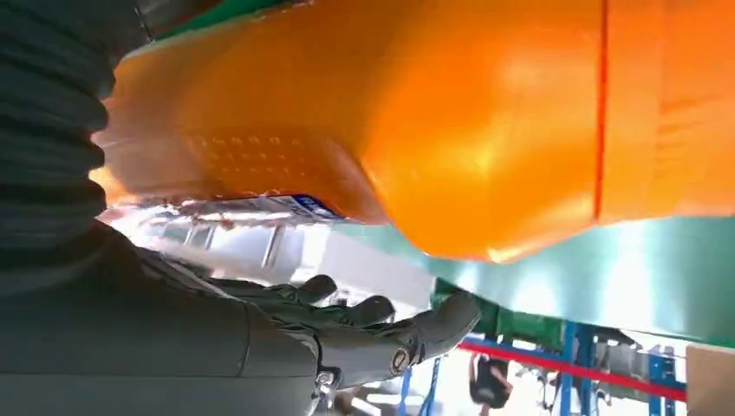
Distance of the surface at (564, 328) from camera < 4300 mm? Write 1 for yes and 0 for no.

1

